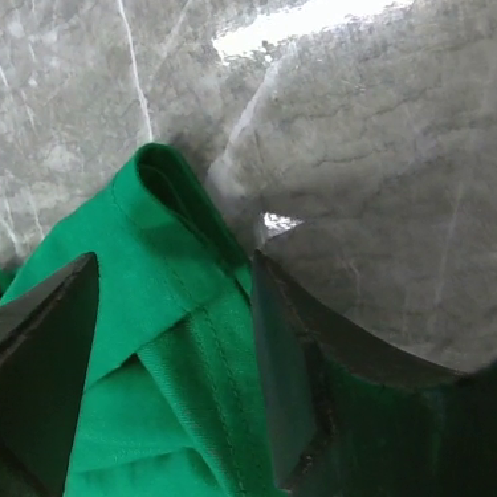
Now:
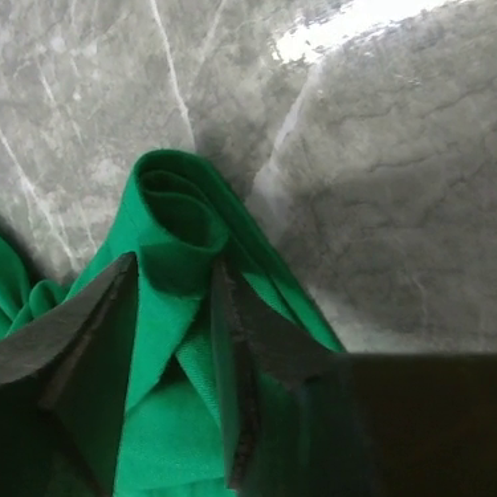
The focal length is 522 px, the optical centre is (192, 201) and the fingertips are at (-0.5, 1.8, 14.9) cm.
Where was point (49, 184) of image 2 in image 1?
out of view
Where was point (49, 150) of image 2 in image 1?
out of view
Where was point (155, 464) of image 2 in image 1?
[98, 444]
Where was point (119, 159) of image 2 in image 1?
[74, 146]
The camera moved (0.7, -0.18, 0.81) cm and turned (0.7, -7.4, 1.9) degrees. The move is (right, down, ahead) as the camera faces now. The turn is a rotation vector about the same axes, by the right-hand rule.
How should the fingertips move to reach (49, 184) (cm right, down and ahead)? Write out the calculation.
Match in image 1: out of view, so can't triangulate
Estimated depth ≈ 23.5 cm
Right of the camera = (x - centre x) · depth / focal length = (49 - 192) · 23.5 / 522 = -6.4 cm
Down from the camera = (y - centre y) · depth / focal length = (184 - 201) · 23.5 / 522 = -0.8 cm
Offset = (right, down, depth) - fingertips = (-6.4, -0.8, 23.5) - (-0.5, 1.8, 14.9) = (-5.9, -2.6, 8.6) cm
Would closing now pinch that exact spot? no
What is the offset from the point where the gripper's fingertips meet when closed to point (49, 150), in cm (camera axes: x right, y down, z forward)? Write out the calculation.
Match in image 1: out of view, so can't triangulate
Estimated depth ≈ 22.1 cm
Right of the camera = (x - centre x) · depth / focal length = (49 - 192) · 22.1 / 522 = -6.1 cm
Down from the camera = (y - centre y) · depth / focal length = (150 - 201) · 22.1 / 522 = -2.2 cm
Offset = (right, down, depth) - fingertips = (-6.1, -2.2, 22.1) - (-0.5, 1.8, 14.9) = (-5.6, -4.0, 7.2) cm
Would closing now pinch that exact spot? no
